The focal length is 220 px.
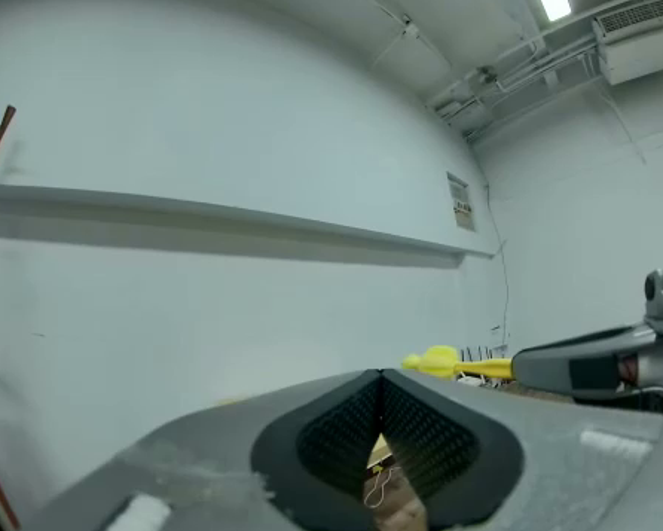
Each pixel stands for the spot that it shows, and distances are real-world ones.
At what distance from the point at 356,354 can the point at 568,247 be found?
81.87 inches

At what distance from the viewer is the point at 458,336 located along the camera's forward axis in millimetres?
1664

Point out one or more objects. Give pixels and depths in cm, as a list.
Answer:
- brush (445,362): 17.8 cm

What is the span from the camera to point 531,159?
5.181 ft

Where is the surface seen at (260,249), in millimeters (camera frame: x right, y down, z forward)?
(-318, -71, 1004)

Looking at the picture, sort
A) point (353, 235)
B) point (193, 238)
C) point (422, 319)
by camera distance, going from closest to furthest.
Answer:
point (193, 238) → point (353, 235) → point (422, 319)

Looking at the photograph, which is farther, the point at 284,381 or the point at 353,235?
the point at 353,235

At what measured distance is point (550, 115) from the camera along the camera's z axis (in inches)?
51.87

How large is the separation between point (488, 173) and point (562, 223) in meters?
1.005

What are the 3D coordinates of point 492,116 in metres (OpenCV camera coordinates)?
(1.734, -1.671, 1.782)

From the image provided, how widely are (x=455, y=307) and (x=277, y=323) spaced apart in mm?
1457

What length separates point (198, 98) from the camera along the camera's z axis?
2.560 feet

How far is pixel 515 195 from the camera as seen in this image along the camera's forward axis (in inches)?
69.95

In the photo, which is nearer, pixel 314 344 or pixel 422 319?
pixel 314 344

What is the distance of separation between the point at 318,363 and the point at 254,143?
104.9cm

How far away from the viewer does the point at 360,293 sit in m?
1.237

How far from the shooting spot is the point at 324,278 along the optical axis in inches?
45.02

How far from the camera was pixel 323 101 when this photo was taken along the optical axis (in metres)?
1.115
